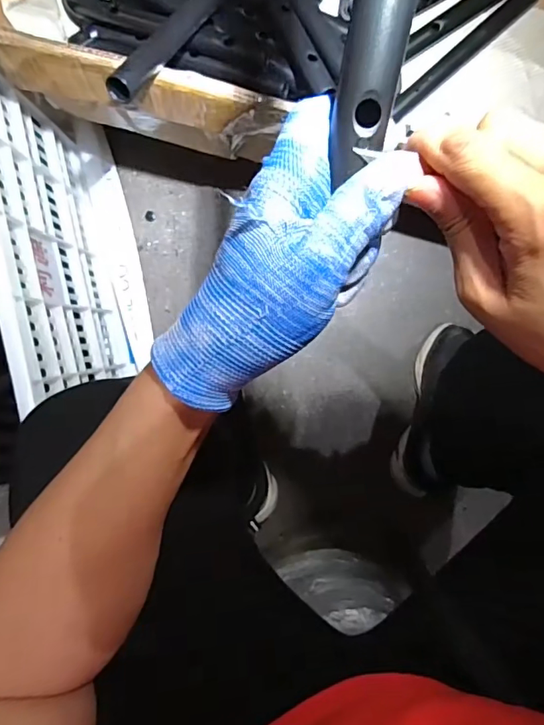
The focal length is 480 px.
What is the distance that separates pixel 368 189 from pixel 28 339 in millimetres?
390

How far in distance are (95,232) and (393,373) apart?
0.506 meters

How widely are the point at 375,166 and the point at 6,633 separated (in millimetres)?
269

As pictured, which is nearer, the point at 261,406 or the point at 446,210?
the point at 446,210

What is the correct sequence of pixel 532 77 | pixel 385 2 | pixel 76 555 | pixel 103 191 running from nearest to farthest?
pixel 385 2
pixel 76 555
pixel 532 77
pixel 103 191

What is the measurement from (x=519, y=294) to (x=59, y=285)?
0.537 metres

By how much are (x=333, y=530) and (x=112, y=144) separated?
667mm

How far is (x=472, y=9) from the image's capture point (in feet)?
1.746

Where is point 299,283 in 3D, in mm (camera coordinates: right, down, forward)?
(10, -29, 177)

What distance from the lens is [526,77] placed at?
0.559 m

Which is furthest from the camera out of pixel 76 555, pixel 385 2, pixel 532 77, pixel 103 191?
pixel 103 191

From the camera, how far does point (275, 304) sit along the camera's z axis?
180 mm

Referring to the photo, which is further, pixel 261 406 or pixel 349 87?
pixel 261 406

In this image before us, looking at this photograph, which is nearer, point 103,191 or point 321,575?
point 321,575

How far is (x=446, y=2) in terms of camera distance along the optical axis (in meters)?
0.531

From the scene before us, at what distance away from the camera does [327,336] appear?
0.737 metres

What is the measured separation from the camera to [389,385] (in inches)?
29.78

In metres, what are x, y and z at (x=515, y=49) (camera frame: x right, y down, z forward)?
(0.289, -0.370, 0.555)

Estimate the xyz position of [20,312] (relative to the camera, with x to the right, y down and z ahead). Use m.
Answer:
(-0.235, -0.047, 0.457)

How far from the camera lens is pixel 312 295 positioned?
0.179 meters

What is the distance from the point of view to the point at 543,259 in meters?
0.164

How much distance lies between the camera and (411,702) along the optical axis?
0.295 m

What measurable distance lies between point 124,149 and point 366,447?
1.943ft
